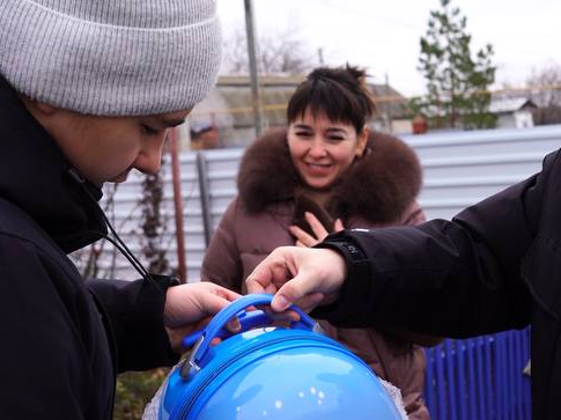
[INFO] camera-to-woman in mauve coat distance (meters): 2.2
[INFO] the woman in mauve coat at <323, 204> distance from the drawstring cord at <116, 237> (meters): 1.1
